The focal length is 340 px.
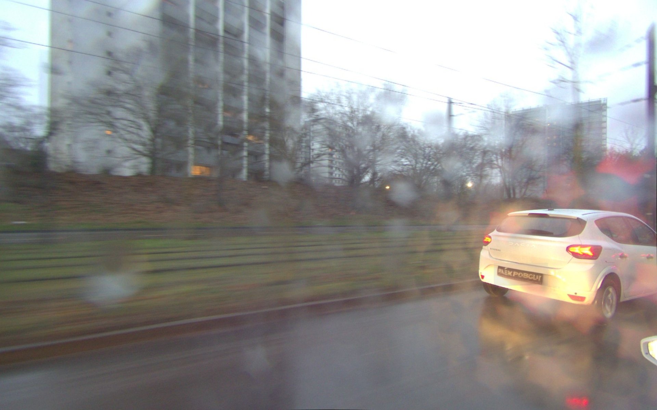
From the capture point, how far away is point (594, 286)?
4366 millimetres

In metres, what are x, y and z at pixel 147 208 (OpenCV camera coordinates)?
(-12.06, 0.07, 22.13)

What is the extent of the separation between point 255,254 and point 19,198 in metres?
19.6

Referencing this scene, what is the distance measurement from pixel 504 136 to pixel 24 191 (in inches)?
1231

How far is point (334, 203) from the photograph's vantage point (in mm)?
30769

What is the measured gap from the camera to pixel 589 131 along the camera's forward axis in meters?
28.4

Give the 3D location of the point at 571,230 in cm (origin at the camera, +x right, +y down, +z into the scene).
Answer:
(310, 29, 435)

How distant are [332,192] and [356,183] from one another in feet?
15.0

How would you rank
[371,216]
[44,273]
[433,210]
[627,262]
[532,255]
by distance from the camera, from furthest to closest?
[433,210], [371,216], [44,273], [627,262], [532,255]

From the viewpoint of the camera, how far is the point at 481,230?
480 cm

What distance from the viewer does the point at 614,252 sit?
183 inches

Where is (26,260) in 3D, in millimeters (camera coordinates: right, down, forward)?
(-6926, 1153, 7659)

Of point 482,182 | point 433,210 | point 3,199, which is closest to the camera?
point 3,199

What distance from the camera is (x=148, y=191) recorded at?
78.8 ft

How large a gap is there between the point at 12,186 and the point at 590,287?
27.8 meters

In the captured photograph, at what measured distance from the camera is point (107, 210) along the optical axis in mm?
20921

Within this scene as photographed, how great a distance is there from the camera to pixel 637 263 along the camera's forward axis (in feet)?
16.4

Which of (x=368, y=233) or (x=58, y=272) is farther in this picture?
(x=368, y=233)

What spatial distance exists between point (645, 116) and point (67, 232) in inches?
1122

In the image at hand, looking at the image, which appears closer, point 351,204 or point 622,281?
point 622,281

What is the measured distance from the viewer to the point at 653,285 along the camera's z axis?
5.37 metres

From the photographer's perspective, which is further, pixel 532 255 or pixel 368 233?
pixel 368 233

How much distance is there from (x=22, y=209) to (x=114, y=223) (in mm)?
4962
